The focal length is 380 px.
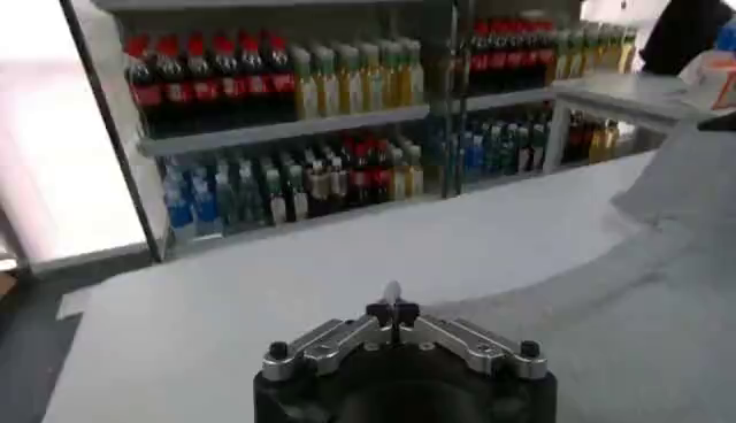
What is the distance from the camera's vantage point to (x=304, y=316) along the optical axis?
1.076 ft

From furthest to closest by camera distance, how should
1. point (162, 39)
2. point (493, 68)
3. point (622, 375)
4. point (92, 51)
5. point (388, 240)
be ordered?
point (493, 68) → point (162, 39) → point (92, 51) → point (388, 240) → point (622, 375)

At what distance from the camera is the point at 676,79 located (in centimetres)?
115.0

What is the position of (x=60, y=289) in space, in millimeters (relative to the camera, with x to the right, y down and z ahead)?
(-1280, 302, 1559)

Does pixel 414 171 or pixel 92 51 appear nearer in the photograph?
pixel 92 51

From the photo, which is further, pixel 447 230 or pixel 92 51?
pixel 92 51

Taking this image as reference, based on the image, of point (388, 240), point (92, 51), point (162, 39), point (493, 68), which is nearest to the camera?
point (388, 240)

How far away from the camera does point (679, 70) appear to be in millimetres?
1308

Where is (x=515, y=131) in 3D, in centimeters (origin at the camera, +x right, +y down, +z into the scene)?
(56.7, -32.8, 146.5)

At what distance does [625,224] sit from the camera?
1.439 ft

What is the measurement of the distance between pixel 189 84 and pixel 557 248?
3.265 feet

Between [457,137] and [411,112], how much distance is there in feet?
0.583

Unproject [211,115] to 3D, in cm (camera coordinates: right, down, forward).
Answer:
(-45.2, -28.8, 107.9)

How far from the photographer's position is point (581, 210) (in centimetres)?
47.2

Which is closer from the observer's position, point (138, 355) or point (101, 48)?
point (138, 355)

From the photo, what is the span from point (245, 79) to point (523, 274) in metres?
0.955

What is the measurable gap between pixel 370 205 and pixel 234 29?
0.752 m

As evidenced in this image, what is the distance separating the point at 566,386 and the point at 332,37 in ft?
4.685

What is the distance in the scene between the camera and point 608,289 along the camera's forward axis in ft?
1.126

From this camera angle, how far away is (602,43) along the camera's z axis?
4.815ft

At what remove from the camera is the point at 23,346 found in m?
1.299

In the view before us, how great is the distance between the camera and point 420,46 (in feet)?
3.954

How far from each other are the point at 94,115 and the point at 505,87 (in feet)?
5.169
